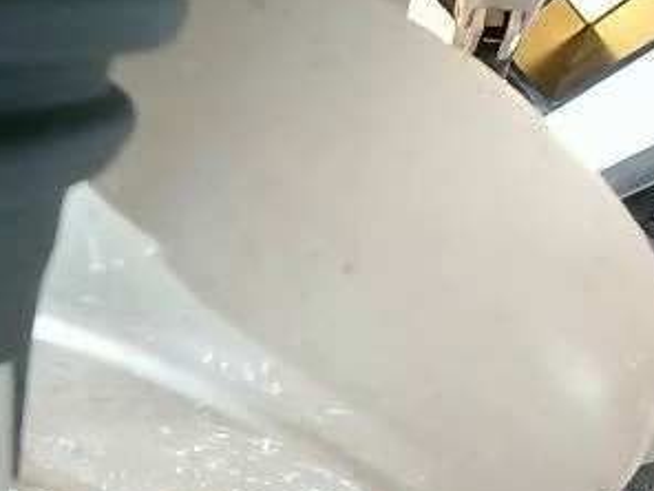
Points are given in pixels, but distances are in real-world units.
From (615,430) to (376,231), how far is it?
0.053 meters

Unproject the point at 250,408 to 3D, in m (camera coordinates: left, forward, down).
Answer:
(0.009, 0.079, 0.019)

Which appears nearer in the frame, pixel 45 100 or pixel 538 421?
pixel 45 100

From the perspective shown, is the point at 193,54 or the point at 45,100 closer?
the point at 45,100

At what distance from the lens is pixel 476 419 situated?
9.0cm

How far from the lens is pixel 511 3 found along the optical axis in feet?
0.467

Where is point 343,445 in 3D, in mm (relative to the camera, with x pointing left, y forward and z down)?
(-2, 83, 24)

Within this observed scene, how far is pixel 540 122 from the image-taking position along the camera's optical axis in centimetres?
9.4

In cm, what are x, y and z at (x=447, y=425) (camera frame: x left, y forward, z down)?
(-1.5, 8.9, 2.3)

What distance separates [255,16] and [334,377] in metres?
0.041

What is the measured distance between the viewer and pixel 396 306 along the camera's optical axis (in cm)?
8.2

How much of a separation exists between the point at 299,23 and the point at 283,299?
3.1cm

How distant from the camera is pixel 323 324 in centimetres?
7.9

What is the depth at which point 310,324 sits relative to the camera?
0.257ft

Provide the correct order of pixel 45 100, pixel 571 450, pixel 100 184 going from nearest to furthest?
1. pixel 45 100
2. pixel 100 184
3. pixel 571 450

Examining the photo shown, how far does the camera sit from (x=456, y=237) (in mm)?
84

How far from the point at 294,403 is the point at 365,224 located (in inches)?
0.87

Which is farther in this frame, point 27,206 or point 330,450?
point 330,450

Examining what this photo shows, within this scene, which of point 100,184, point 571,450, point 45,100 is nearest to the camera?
point 45,100

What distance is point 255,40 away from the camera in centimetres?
7.9

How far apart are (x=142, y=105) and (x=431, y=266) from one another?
1.47 inches

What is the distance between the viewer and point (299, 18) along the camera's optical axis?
8.1 centimetres
